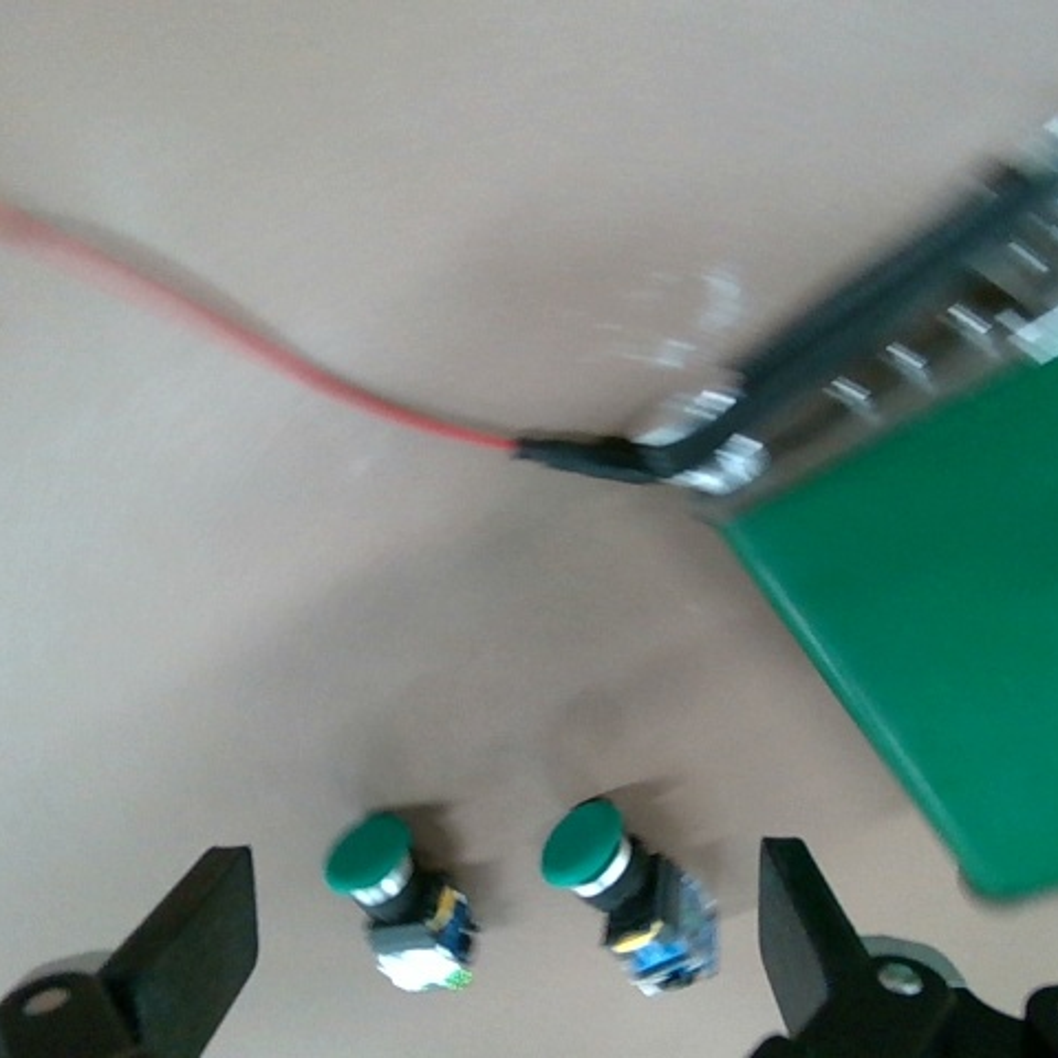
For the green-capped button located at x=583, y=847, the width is 3.8 centimeters.
